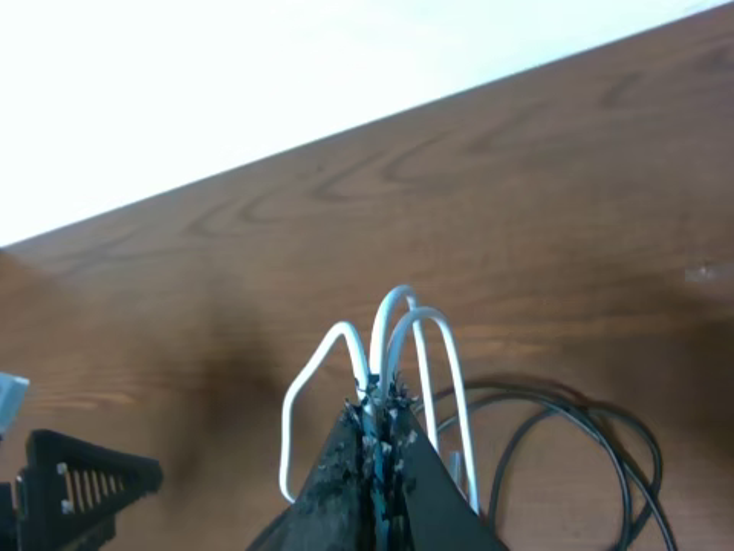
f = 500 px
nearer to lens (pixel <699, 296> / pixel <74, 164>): pixel <699, 296>
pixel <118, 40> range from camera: 57cm
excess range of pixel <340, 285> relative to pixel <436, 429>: 13cm
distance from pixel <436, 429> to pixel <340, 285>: 19cm
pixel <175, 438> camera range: 50cm
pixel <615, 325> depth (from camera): 38cm
